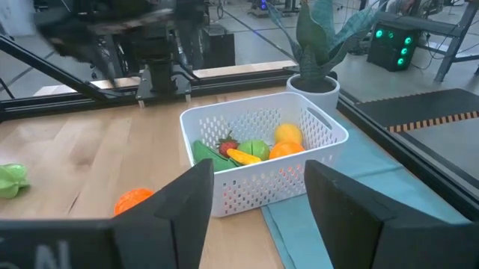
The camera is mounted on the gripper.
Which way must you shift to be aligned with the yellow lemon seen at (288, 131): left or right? Right
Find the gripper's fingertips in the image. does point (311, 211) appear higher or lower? Lower
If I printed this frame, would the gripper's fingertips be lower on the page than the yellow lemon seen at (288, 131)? Yep
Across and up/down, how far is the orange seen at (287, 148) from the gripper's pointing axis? Right 5.5 cm / down 8.3 cm
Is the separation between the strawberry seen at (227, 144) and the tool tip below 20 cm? Nope
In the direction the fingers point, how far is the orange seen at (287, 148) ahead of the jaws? 21.1 cm
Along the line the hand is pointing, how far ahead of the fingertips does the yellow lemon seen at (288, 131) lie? 26.4 cm
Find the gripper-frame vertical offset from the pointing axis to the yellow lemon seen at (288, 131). Down 7.8 cm
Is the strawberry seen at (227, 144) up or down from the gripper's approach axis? Down
